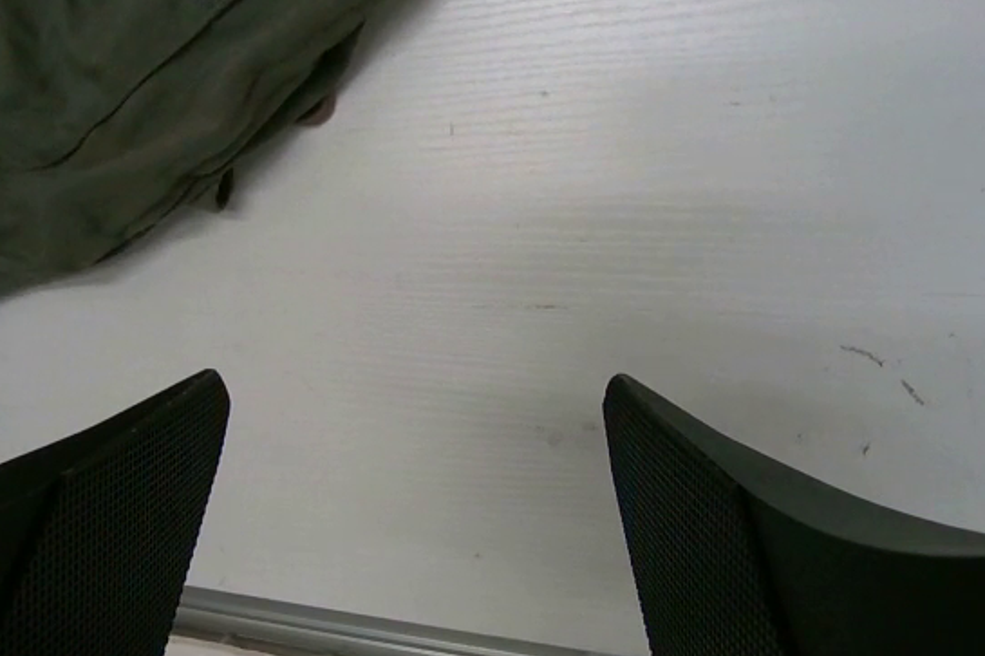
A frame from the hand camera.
<question>How big is the gap between the gripper tips and the shorts at pixel x=62, y=62? No need to be exact. Reply in plain English.</question>
<answer>Around 23cm to the shorts at pixel x=62, y=62.</answer>
